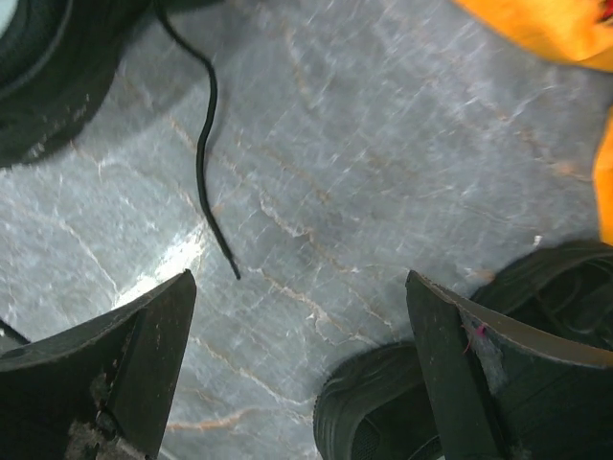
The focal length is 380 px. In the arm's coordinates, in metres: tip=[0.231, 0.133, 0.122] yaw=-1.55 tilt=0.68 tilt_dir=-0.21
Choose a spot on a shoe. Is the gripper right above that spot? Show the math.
Shoe: at (374, 412)
Where the gripper would land: (272, 228)
Gap right in the picture ≈ 0.059 m
Gap up in the picture ≈ -0.117 m
Picture right, in the arm's axes = (cos(yaw), sin(yaw)) = (cos(-1.55), sin(-1.55)) = (0.021, -1.000)
Picture up, in the arm's axes = (-sin(yaw), cos(yaw)) = (1.000, 0.021)
Move = gap right × picture right + gap up × picture up = 0.059 × (0.021, -1.000) + (-0.117) × (1.000, 0.021) = (-0.116, -0.061) m
New position = tip + move = (0.231, 0.133) + (-0.116, -0.061) = (0.115, 0.072) m
Length of the move = √((-0.116)² + (-0.061)²) = 0.131 m
Lined up (within 0.02 m)? 0.131 ≥ 0.02, so no
